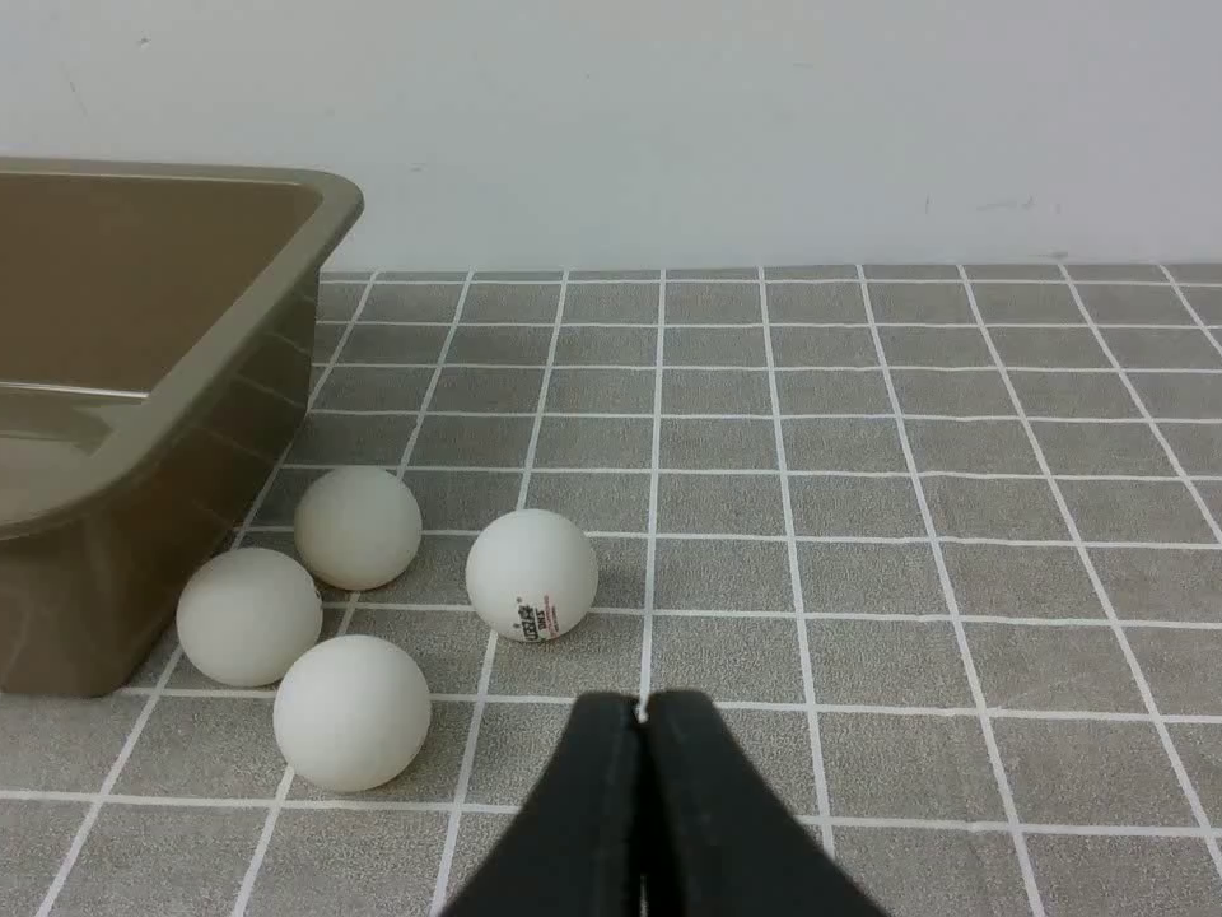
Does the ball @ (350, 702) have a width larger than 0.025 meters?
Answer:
yes
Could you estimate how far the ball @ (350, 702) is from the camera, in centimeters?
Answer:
Estimated at 29.1 centimeters.
